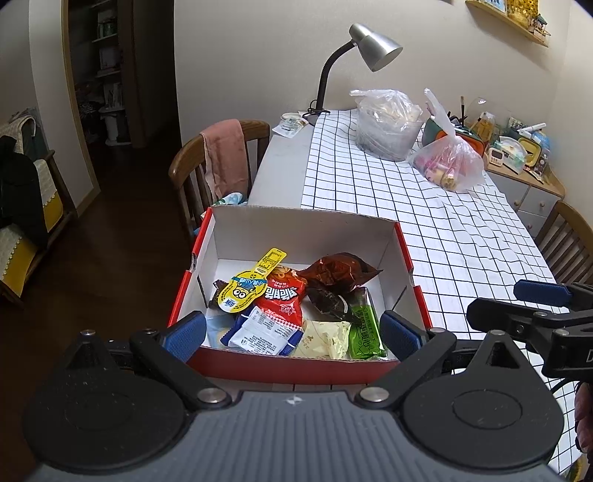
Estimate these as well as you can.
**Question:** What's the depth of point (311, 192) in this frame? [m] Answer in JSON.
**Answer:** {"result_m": 0.605}

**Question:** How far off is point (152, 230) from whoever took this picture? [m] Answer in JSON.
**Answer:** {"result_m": 1.505}

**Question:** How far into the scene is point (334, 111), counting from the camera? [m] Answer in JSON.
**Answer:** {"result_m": 0.959}

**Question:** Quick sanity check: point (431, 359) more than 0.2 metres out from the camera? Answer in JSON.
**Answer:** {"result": false}

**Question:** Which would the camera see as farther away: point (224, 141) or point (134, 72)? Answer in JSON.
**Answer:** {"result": "point (134, 72)"}

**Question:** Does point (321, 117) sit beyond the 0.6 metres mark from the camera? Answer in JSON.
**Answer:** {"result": true}

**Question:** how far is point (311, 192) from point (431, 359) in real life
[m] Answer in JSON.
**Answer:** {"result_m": 0.553}

